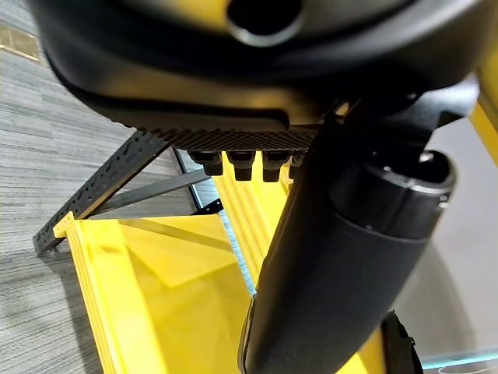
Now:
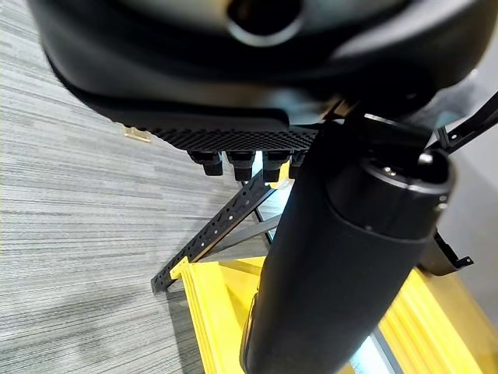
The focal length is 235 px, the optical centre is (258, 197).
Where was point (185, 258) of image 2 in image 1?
[70, 213]
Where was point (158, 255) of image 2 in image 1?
[44, 208]
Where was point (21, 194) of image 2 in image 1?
out of view
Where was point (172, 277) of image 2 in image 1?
[56, 235]
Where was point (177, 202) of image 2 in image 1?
[76, 144]
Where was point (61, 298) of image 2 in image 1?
out of view
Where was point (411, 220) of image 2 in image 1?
on the gripper
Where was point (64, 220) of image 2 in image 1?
out of view
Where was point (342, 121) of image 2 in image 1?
on the gripper
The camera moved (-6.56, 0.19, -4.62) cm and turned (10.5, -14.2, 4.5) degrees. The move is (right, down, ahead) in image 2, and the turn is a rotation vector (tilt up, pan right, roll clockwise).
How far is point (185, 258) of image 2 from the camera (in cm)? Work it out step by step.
In image 1: (70, 213)
Lens distortion: small
With the camera's turn undone = (70, 213) rotated by (-10.5, 14.2, -4.5) degrees = (150, 263)
Shift in x = 150 − 185 = -35 px
Pixels from centre = 150 − 258 = -108 px
Depth = (focal length × move right − pixels from centre × move ahead) ÷ shift = (235 × (-6.56) − (-108) × (-4.62)) ÷ (-35) = (-1541.6 − 498.96) ÷ (-35) = -2040.56 ÷ (-35) = 58.3 cm
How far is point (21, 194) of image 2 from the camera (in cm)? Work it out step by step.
In image 1: out of view, so can't triangulate
Depth by eye ≈ 61.4 cm
